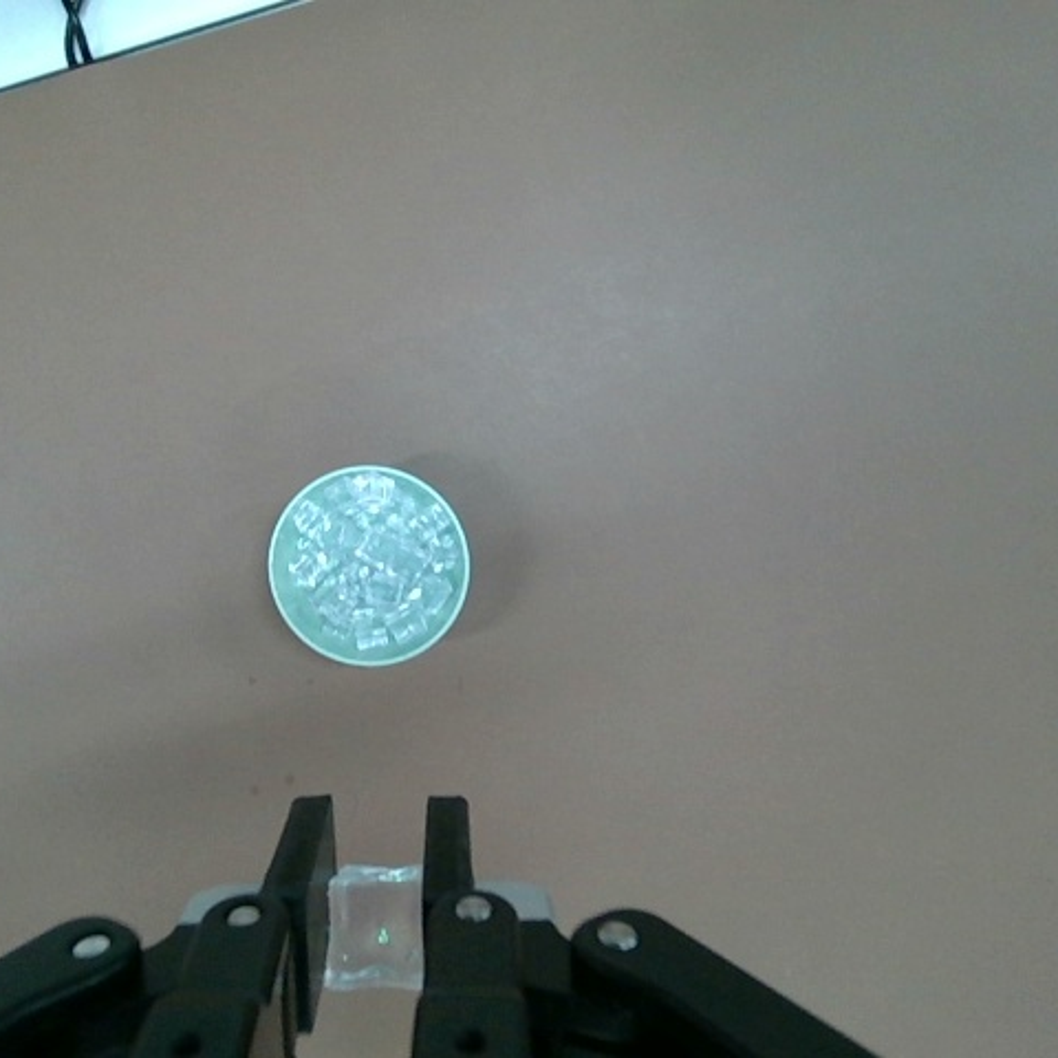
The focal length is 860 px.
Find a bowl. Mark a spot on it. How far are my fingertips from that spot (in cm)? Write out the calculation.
Where the fingertips would meet: pixel (378, 843), depth ~ 16.4 cm
Bowl: pixel (371, 565), depth ~ 58.3 cm
Ahead = object depth - fingertip depth = 58.3 - 16.4 = 41.9 cm
Right of the fingertips ~ -3.2 cm
Down from the fingertips ~ -3.7 cm
Total distance = sqrt(ahead**2 + right**2 + down**2) = sqrt(41.9**2 + (-3.2)**2 + (-3.7)**2) = 42.2 cm
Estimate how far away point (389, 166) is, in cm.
59.3
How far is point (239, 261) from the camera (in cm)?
60.3
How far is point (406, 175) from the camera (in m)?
0.593
